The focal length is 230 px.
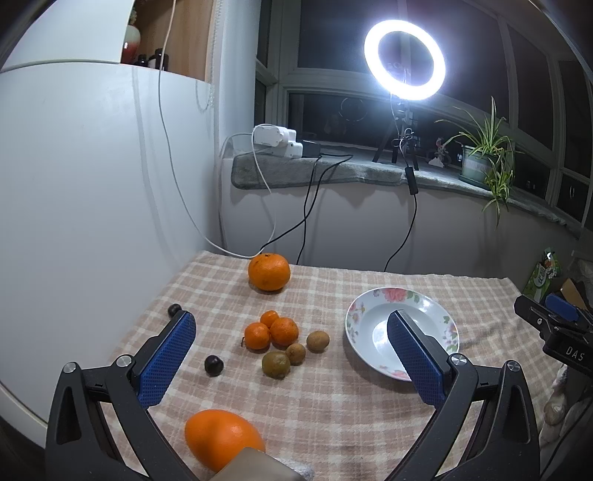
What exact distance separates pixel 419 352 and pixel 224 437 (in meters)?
0.162

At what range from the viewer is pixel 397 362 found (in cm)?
25.3

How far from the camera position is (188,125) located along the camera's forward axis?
388 millimetres

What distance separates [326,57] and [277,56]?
0.268 m

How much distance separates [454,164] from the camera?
39.94 inches

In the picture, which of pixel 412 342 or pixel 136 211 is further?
pixel 136 211

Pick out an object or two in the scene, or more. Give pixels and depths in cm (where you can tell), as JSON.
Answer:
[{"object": "white floral plate", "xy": [358, 307], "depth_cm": 32.2}, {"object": "ring light", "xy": [404, 59]}, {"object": "white wall panel", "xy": [92, 203]}, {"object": "big orange", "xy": [268, 271], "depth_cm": 37.2}]

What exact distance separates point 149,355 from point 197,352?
0.236 meters

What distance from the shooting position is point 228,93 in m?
0.501

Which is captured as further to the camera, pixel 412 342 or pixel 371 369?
pixel 371 369

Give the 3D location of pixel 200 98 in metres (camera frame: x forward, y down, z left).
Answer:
(0.400, -0.327, 0.204)

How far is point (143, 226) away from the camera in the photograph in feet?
1.032

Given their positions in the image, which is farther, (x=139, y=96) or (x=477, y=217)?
(x=477, y=217)

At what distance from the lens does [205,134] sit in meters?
0.459

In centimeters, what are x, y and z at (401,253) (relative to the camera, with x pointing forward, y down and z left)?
(59.1, 2.0, -30.7)

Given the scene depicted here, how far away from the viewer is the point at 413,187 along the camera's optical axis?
473mm

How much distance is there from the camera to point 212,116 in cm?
47.1

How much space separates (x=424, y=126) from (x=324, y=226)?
1027mm
